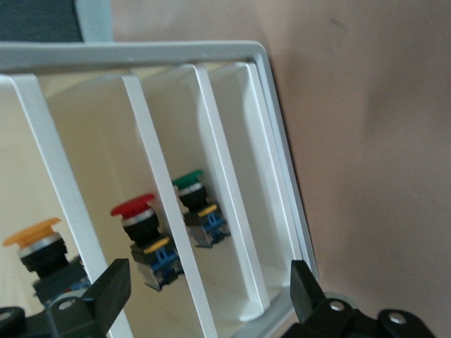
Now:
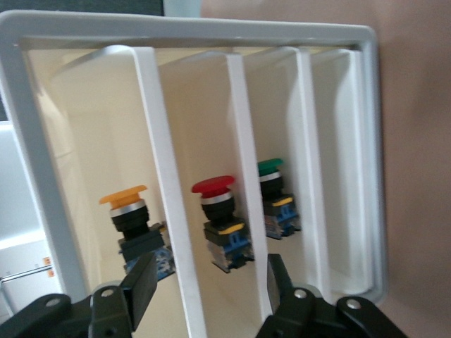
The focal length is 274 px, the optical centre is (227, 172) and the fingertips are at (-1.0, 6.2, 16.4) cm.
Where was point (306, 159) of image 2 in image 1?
[221, 166]
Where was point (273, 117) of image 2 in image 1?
[187, 131]
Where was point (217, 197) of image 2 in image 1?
[137, 216]
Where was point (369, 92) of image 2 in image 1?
[269, 99]
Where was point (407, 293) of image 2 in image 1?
[333, 273]
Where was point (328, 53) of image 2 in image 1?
[229, 67]
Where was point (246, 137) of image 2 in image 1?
[156, 153]
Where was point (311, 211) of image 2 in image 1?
[234, 215]
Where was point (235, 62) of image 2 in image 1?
[132, 83]
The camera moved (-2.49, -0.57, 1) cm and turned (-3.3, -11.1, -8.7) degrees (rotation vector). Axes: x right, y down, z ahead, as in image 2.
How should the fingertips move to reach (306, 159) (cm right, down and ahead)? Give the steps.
In image 1: (221, 166)
Lens distortion: small
Corrected for the turn = (221, 166) rotated by (3.3, 11.1, 8.7) degrees = (277, 153)
Disparity in x = 277 - 306 = -29 px
Pixels from centre = 277 - 227 = 50 px
Depth = (focal length * move right - pixels from centre * move ahead) / disparity = (274 * (-2.49) - 50 * 1) / (-29) = (-682.26 - 50) / (-29) = -732.26 / (-29) = 25.3 cm
Right of the camera = (x - centre x) * depth / focal length = (306 - 227) * 25.3 / 274 = 7.3 cm
Down from the camera = (y - centre y) * depth / focal length = (159 - 172) * 25.3 / 274 = -1.2 cm
Offset = (right, down, depth) - fingertips = (7.3, -1.2, 25.3) - (-1.0, 6.2, 16.4) = (8.3, -7.4, 8.9) cm
Between the fingers? no
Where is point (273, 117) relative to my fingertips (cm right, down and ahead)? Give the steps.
In image 1: (187, 131)
Lens distortion: small
Corrected for the turn = (187, 131) rotated by (3.3, 11.1, 8.7) degrees = (248, 113)
Disparity in x = 248 - 273 = -25 px
Pixels from centre = 248 - 227 = 21 px
Depth = (focal length * move right - pixels from centre * move ahead) / disparity = (274 * (-2.49) - 21 * 1) / (-25) = (-682.26 - 21) / (-25) = -703.26 / (-25) = 28.1 cm
Right of the camera = (x - centre x) * depth / focal length = (273 - 227) * 28.1 / 274 = 4.7 cm
Down from the camera = (y - centre y) * depth / focal length = (117 - 172) * 28.1 / 274 = -5.6 cm
Offset = (right, down, depth) - fingertips = (4.7, -5.6, 28.1) - (-1.0, 6.2, 16.4) = (5.7, -11.8, 11.7) cm
Between the fingers? no
